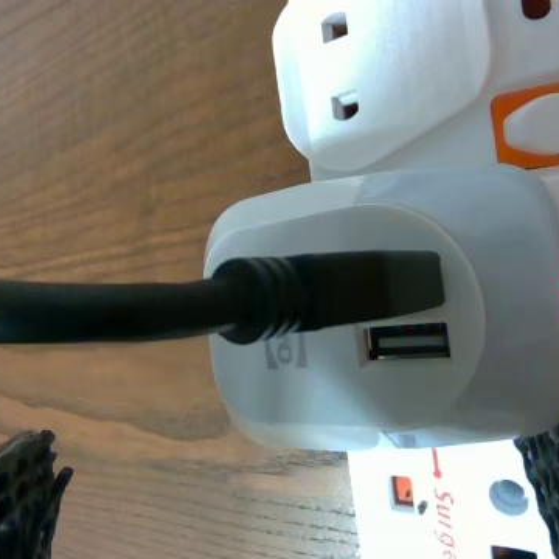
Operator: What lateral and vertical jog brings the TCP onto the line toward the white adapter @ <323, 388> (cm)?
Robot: right by 0.9 centimetres / up by 1.8 centimetres
